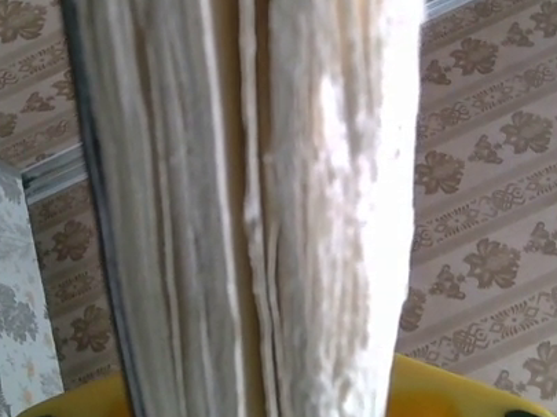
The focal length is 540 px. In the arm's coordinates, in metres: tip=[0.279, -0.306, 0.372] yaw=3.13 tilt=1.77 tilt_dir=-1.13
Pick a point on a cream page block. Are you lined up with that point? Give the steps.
Cream page block: pixel (252, 105)
Where the gripper would land if lowered vertically: left of the image
Offset right in the image ≈ -0.035 m, ignoring height (the point only appears right of the landing spot because of the viewpoint)
Offset up in the image ≈ -0.043 m
Image right, in the arm's axes = (cos(yaw), sin(yaw)) = (cos(3.13), sin(3.13)) = (-1.000, 0.012)
Image up, in the arm's axes = (-sin(yaw), cos(yaw)) = (-0.012, -1.000)
Move = offset right * image right + offset up * image up = -0.035 * (-1.000, 0.012) + (-0.043) * (-0.012, -1.000) = (0.036, 0.043) m
Target = tip + move = (0.279, -0.306) + (0.036, 0.043) = (0.315, -0.263) m
Length of the move = sqrt(0.036^2 + 0.043^2) = 0.056 m
Lined up (within 0.02 m)? 0.056 >= 0.02, so no
